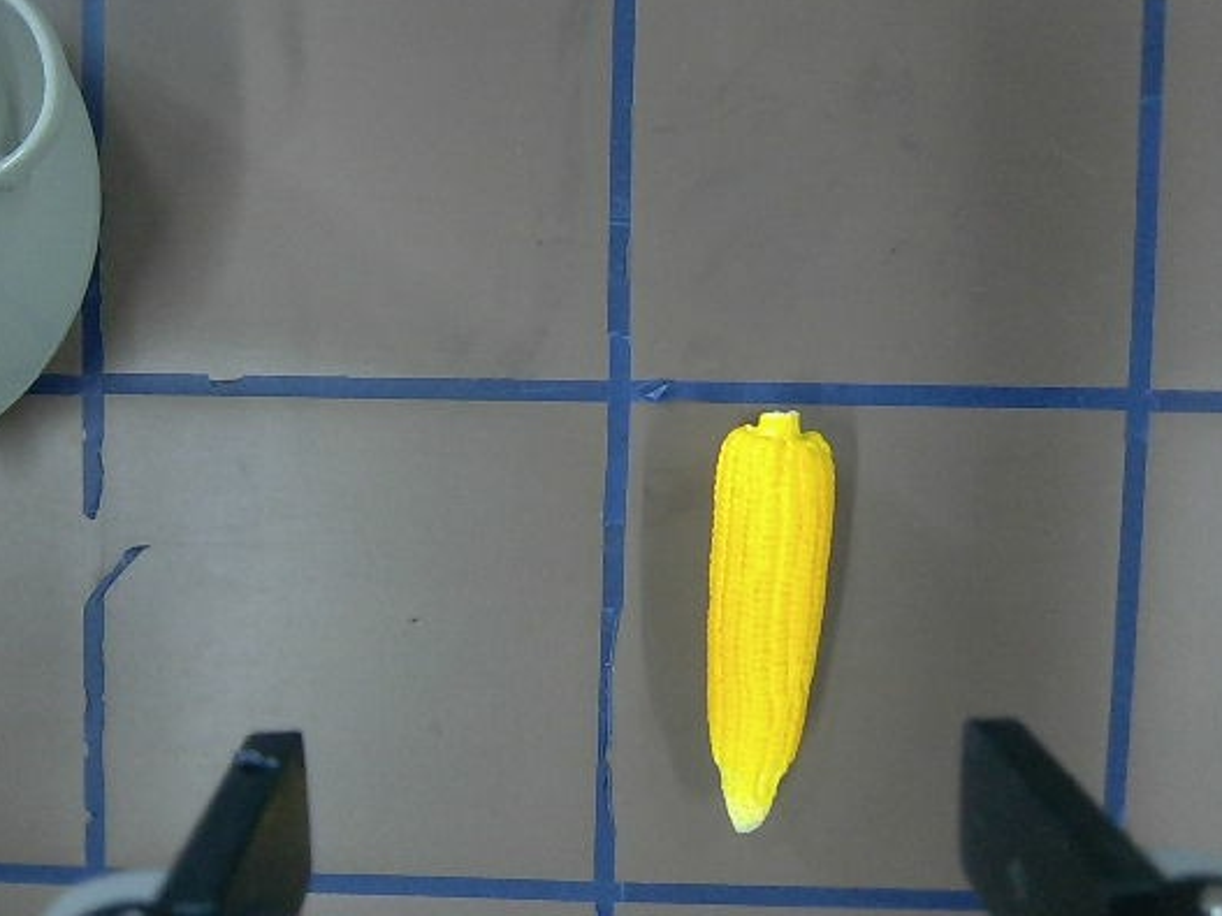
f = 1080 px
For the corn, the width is 0.047 m.
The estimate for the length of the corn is 0.187 m.
